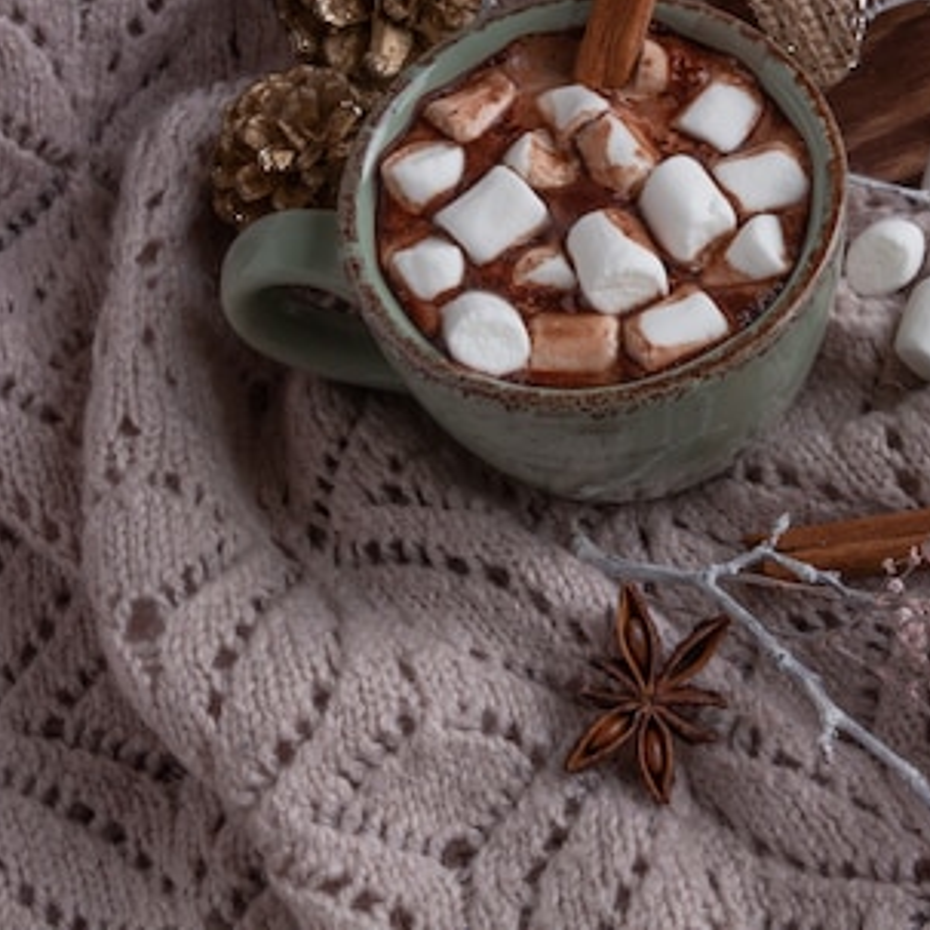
**Question:** Determine the distance from pixel (713, 299) to the star anise @ (649, 695). Measure in mm.
**Answer:** They're about 82 mm apart.

**Question:** Give me the depth of the mint green ceramic mug. Measure in mm.
**Answer:** I'd say 564 mm.

**Question:** How much is the distance from the mint green ceramic mug @ (523, 422) to pixel (554, 673)? Measure in mm.
**Answer:** Approximately 64 mm.

**Question:** Find out if pixel (554, 673) is farther than 900 mm from the camera
True or false?
**Answer:** False.

**Question:** Checking: how far is pixel (793, 7) from pixel (793, 207)? Measure in mm.
**Answer:** My estimate is 76 mm.

**Question:** What's the depth to the star anise @ (649, 695)? Measure in mm.
**Answer:** Approximately 591 mm.

**Question:** I want to know how far pixel (713, 299) is from the camera. Measure in mm.
**Answer:** 570 mm or so.

